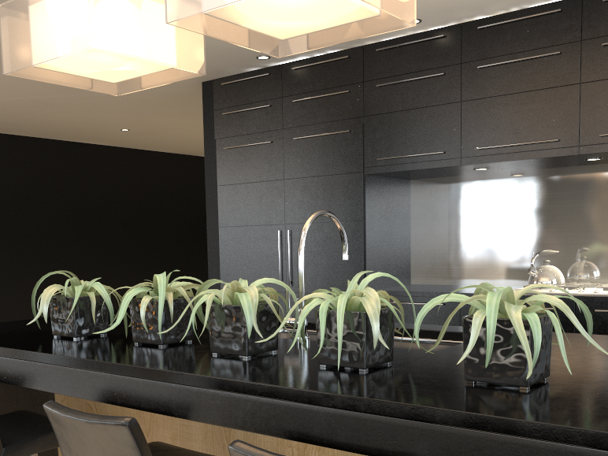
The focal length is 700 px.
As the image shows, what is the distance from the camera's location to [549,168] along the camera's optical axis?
4.93 meters

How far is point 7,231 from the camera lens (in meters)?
8.14

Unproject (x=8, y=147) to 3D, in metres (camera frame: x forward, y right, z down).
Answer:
(8.22, -3.48, -0.94)

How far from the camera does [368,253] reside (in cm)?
504

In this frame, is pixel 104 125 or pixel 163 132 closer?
pixel 104 125

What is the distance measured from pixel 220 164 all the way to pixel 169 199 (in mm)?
4615

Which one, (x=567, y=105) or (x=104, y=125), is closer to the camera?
(x=567, y=105)

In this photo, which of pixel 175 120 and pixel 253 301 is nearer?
pixel 253 301

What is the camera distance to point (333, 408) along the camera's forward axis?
1.43 meters

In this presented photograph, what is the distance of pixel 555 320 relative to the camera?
142 centimetres

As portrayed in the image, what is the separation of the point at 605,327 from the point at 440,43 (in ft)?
6.71

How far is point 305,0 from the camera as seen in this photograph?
2.09 m

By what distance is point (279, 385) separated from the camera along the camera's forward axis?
1.52m

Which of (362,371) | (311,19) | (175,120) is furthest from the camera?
(175,120)

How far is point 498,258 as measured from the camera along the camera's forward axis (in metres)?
5.14

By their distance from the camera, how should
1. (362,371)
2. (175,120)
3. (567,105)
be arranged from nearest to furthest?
(362,371), (567,105), (175,120)

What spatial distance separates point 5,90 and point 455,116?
12.5 feet

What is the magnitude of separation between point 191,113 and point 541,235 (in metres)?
3.91

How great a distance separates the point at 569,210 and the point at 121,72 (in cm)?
328

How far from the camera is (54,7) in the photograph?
2478 millimetres

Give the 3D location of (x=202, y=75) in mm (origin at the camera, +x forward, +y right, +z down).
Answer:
(2808, -401, -593)

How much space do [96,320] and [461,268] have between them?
11.4 feet

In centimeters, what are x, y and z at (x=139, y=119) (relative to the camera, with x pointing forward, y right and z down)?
(759, -176, -116)
